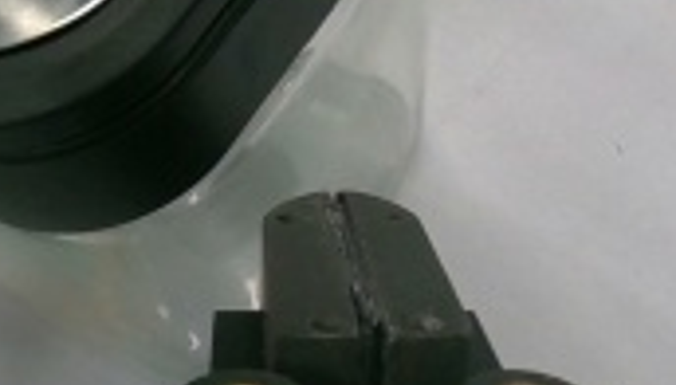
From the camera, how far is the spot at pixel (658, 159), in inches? Approximately 6.1 in
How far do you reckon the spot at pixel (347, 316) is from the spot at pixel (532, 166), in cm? Approximately 8.7 cm
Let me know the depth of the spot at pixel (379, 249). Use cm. Approximately 9.0 cm
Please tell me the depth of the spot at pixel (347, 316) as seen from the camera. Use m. Approximately 0.078 m
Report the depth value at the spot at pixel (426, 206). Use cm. Approximately 15.4 cm
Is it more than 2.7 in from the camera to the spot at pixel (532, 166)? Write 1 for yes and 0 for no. 1
